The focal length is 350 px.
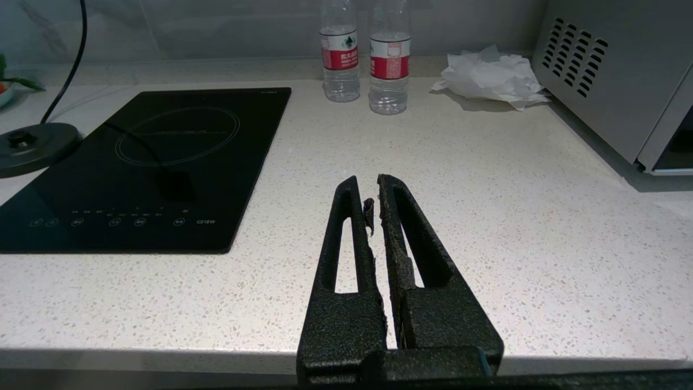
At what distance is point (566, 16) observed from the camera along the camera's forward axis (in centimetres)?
51.9

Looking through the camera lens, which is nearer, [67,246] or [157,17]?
[67,246]

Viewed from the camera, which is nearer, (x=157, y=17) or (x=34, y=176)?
(x=34, y=176)

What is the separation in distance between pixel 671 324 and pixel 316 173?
1.229ft

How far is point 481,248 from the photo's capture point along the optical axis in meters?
0.345

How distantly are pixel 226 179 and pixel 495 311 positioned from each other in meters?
0.341

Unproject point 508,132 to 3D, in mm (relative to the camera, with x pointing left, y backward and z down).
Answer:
(-243, -521, -98)

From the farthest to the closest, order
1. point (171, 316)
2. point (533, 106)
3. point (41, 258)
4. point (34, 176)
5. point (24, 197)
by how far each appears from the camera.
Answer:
point (533, 106), point (34, 176), point (24, 197), point (41, 258), point (171, 316)

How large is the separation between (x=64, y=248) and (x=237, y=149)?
23.3cm

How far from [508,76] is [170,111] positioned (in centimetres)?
59.0

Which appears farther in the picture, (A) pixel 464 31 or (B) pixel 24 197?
(A) pixel 464 31

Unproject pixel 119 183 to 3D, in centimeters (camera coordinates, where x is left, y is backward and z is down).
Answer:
(29.4, -44.7, -1.8)

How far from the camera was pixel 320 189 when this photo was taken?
42.8 centimetres

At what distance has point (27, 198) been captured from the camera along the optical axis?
0.430m

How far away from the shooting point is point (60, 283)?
0.331m

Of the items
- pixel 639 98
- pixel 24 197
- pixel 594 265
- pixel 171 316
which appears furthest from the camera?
pixel 24 197

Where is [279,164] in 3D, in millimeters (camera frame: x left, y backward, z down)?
(92, -473, -44)

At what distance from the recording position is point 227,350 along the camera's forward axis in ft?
0.900

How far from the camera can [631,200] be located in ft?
1.284

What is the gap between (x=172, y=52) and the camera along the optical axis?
0.713 meters

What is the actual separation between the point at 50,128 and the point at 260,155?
360mm

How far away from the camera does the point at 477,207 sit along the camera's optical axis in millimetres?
393

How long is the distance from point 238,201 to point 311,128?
0.652 feet
